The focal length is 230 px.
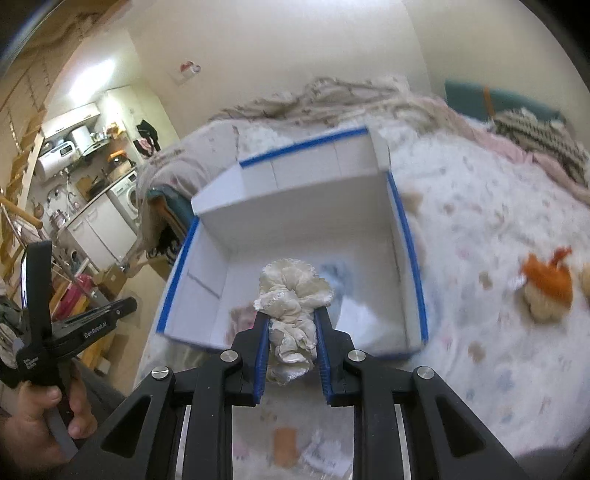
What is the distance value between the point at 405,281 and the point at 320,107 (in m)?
1.348

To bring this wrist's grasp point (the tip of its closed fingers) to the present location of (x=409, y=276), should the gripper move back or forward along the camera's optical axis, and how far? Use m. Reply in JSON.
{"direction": "forward", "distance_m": 0.096}

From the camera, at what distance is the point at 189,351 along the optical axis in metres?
0.350

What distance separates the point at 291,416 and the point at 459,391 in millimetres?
214

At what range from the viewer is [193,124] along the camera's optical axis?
1.510 m

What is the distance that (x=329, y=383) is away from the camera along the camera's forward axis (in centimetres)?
6.9

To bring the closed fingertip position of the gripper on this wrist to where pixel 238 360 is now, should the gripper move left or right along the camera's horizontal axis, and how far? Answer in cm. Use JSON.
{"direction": "left", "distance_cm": 2.1}

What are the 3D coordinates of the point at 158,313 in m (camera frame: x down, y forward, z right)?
(0.129, 0.438, -0.305)

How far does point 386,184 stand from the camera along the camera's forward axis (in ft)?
0.962

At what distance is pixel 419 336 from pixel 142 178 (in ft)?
3.626

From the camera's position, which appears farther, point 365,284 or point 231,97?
point 231,97

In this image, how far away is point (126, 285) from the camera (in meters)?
1.768

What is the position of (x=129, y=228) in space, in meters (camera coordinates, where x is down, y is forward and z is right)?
(-0.366, 2.356, -2.112)

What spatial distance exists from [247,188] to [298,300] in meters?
0.521

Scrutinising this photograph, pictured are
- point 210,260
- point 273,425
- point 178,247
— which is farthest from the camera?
point 178,247

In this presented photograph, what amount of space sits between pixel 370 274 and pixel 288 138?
1063 millimetres

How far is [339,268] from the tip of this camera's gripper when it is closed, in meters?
0.196

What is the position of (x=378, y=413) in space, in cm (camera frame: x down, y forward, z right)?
(4.5, 5.1, 2.4)

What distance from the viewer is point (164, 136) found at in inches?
113.75

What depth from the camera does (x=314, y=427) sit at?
0.222 m

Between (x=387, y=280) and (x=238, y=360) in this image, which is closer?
(x=238, y=360)

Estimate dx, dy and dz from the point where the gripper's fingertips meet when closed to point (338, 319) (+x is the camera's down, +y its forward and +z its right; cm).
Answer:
(3.9, 13.3, 5.4)

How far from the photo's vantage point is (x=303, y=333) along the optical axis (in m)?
0.106

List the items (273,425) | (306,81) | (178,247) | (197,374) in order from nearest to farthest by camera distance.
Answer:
(197,374), (273,425), (178,247), (306,81)

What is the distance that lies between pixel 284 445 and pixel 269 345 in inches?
8.35

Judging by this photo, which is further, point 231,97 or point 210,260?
point 231,97
